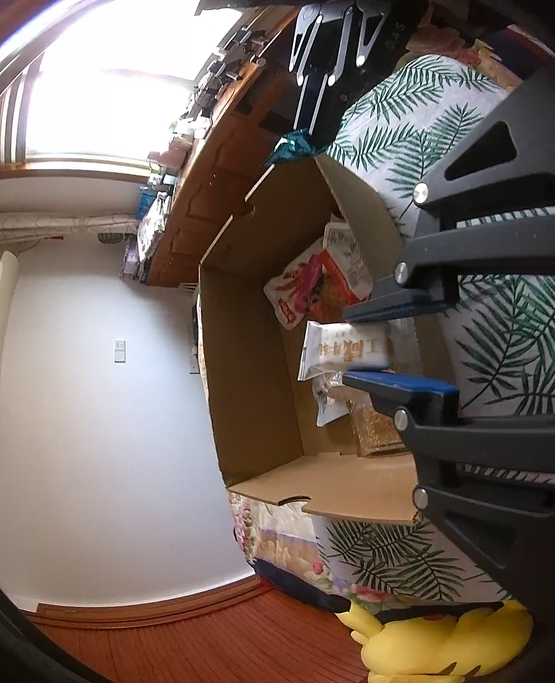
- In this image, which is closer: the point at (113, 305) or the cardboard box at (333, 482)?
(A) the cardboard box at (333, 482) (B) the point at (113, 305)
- (A) the cardboard box at (333, 482)
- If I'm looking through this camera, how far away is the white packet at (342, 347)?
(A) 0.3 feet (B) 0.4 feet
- (B) 0.4 feet
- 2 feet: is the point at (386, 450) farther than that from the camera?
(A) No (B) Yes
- (A) No
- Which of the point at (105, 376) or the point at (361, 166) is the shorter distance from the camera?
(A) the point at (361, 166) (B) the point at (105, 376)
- (A) the point at (361, 166)
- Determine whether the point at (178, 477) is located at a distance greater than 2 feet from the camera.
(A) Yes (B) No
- (A) Yes
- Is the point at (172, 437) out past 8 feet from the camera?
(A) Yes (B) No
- (B) No
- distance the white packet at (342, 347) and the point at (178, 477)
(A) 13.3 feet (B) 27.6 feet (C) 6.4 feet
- (C) 6.4 feet
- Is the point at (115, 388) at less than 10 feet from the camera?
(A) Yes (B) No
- (A) Yes
